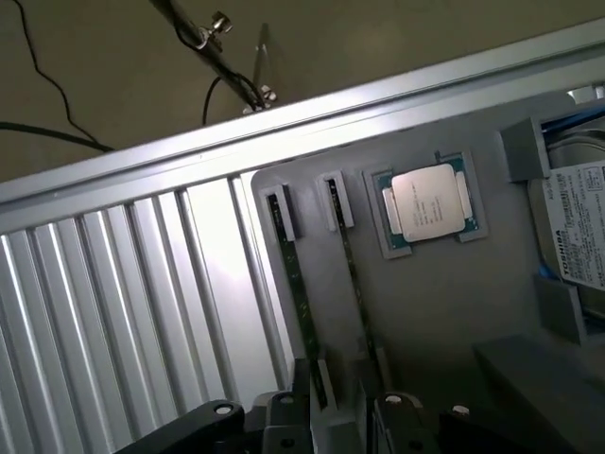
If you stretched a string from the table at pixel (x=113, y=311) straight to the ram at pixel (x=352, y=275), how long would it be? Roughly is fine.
It comes to 0.18 meters.
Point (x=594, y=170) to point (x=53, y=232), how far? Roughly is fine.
My estimate is 0.33 meters.
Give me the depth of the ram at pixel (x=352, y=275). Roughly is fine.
The camera is 0.24 meters from the ram at pixel (x=352, y=275).
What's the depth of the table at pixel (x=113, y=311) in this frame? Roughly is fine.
The depth is 0.27 meters.
